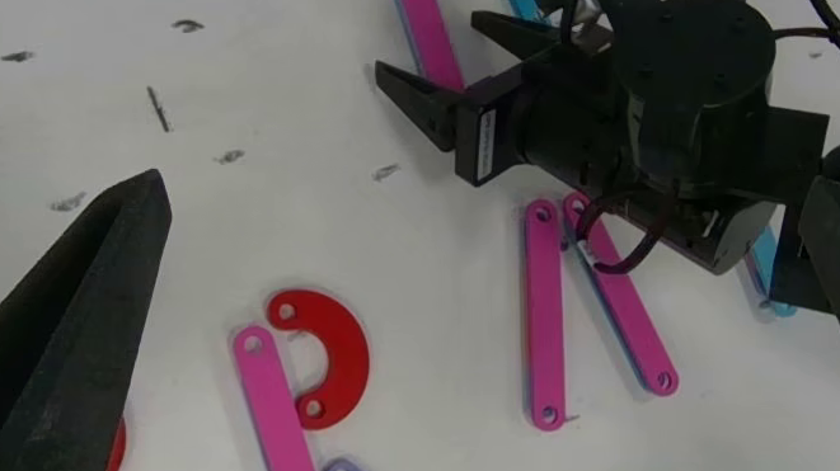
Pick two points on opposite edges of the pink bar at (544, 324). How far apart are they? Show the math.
Physical size ≈ 13.1 cm
Edges: (542, 199), (546, 430)
Size in pixels = sqrt((546 - 542)^2 + (430 - 199)^2) = 231 px
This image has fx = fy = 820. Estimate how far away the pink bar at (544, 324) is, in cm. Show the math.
Distance from the camera = focal length * physical size / size in pixels = 820 * 13.1 / 231 = 46.5 cm
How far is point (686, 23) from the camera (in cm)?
32.4
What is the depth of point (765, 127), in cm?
33.6
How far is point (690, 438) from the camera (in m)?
0.486
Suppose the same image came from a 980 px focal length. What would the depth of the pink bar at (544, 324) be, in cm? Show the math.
Distance from the camera = focal length * physical size / size in pixels = 980 * 13.1 / 231 = 55.6 cm
